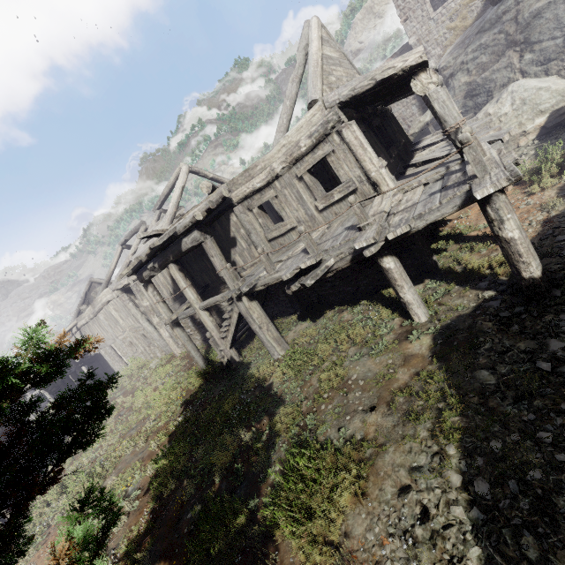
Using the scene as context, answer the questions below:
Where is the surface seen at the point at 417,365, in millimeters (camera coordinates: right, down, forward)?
(2757, 1690, 5785)

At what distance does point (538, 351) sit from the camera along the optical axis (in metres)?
4.50

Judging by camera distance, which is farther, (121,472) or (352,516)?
(121,472)

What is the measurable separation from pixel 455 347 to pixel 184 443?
26.2ft

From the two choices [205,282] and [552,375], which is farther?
[205,282]

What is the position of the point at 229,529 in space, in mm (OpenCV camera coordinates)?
(-922, 4333, 4961)

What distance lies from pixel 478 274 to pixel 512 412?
3609mm

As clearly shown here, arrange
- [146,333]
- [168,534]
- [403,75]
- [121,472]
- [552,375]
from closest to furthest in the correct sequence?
[552,375]
[168,534]
[403,75]
[121,472]
[146,333]

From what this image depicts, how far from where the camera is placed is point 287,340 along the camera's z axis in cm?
1044

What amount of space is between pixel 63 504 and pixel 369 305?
13.3 m

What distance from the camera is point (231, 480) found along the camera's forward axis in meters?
6.31

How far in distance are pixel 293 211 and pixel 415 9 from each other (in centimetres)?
2765

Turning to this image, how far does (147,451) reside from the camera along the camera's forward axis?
32.7 ft

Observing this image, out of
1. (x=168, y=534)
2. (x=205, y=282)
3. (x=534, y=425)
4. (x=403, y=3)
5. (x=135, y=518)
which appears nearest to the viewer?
(x=534, y=425)

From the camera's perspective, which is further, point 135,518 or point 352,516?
point 135,518

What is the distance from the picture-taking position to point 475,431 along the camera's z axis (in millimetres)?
4113

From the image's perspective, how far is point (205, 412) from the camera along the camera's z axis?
376 inches

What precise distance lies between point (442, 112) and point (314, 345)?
6885mm

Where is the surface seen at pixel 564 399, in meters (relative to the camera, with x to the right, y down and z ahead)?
(3.77, 1.56, 3.77)

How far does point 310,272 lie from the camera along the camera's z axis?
24.4 feet

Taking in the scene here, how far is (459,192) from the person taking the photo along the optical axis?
16.7 ft

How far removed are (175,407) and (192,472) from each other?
4.85m

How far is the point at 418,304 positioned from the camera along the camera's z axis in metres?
6.64
